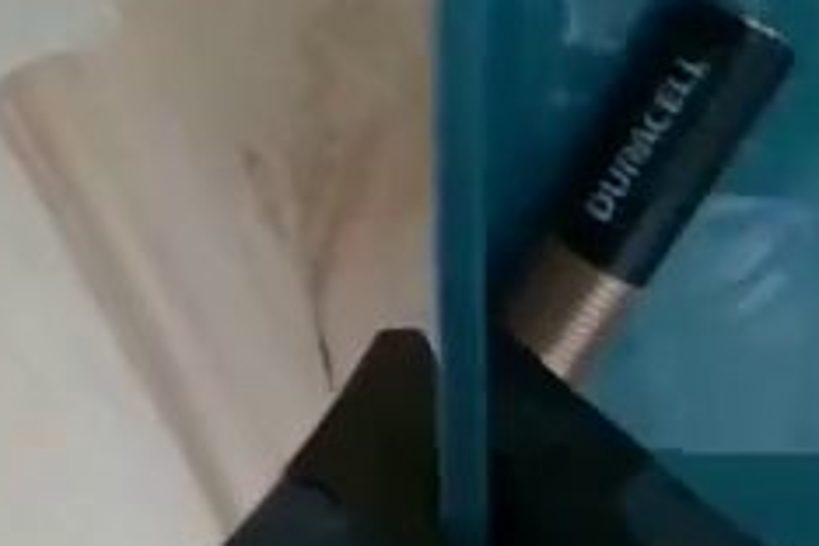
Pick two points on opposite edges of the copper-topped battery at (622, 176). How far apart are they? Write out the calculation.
Actual size ≈ 1.3 cm
Endpoints: (586, 152), (688, 220)
Apparent size = sqrt((688 - 586)^2 + (220 - 152)^2) = 123 px
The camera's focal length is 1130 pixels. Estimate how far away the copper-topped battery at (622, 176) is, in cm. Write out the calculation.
Distance = focal length * actual size / apparent size = 1130 * 1.3 / 123 = 11.9 cm
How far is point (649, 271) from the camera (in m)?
0.126
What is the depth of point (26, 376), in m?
0.146
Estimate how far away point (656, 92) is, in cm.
12.3
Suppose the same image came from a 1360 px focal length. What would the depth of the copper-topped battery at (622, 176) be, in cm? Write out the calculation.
Distance = focal length * actual size / apparent size = 1360 * 1.3 / 123 = 14.4 cm
